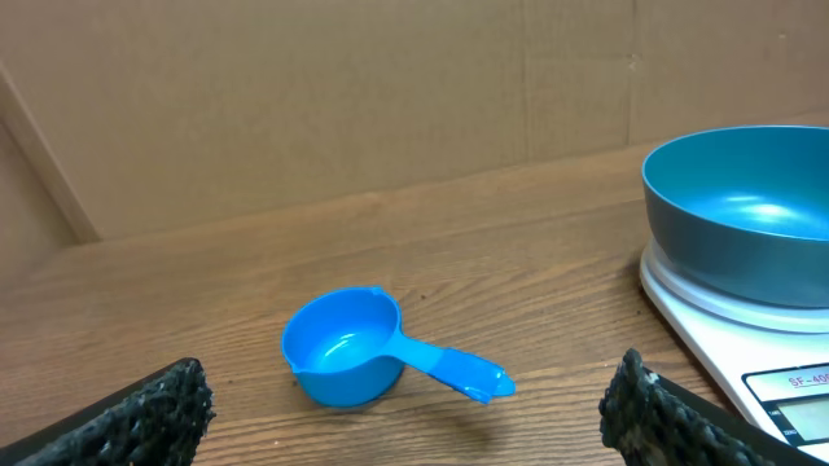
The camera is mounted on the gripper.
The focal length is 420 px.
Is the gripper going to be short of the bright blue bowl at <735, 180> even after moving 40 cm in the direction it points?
No
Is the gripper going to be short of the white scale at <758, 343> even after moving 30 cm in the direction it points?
No
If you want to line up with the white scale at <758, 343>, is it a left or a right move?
Right
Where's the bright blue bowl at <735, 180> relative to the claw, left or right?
Right
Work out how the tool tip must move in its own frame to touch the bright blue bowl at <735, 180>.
Right by 26.2 cm, then down by 3.9 cm, then forward by 25.7 cm
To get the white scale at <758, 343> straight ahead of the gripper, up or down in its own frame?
Down
